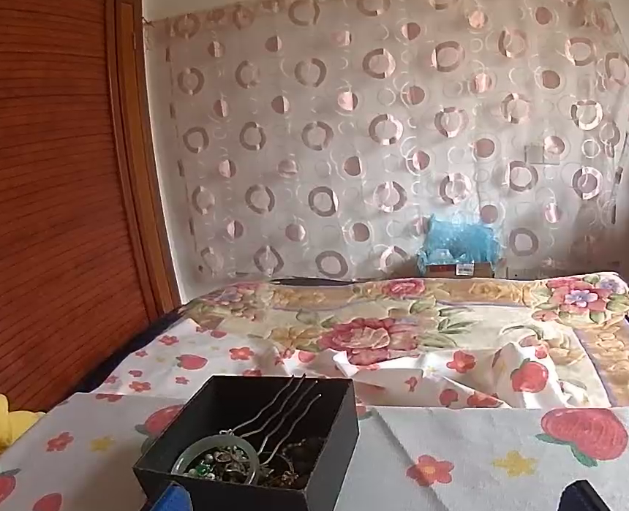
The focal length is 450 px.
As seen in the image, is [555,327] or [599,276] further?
[599,276]

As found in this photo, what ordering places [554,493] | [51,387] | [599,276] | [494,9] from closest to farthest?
[554,493]
[51,387]
[599,276]
[494,9]

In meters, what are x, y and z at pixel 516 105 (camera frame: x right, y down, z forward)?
(0.876, -0.729, 1.838)

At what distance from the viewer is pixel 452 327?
1.148 m

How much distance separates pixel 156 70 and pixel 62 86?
4.215 feet

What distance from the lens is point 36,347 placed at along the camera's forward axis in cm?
93.7

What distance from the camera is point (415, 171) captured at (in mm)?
2059

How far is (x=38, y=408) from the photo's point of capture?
0.903 m

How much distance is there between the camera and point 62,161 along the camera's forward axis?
3.521ft

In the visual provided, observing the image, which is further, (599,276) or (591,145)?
(591,145)

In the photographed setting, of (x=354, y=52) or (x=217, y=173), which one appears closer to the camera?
(x=354, y=52)

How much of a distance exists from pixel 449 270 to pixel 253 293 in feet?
2.891

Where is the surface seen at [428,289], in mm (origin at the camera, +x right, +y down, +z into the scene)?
(358, 102, 1394)

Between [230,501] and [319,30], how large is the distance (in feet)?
7.006

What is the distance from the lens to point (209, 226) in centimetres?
236.7

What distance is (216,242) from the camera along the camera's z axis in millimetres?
2382

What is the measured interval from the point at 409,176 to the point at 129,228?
4.167 ft

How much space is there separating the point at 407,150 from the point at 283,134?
1.935 ft

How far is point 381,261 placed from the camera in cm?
219.4

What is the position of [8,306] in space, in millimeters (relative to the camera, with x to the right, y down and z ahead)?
(-713, 69, 868)

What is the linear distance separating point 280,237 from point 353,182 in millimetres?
466

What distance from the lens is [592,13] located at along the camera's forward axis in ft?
5.244

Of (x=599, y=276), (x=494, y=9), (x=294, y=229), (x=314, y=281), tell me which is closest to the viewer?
(x=599, y=276)
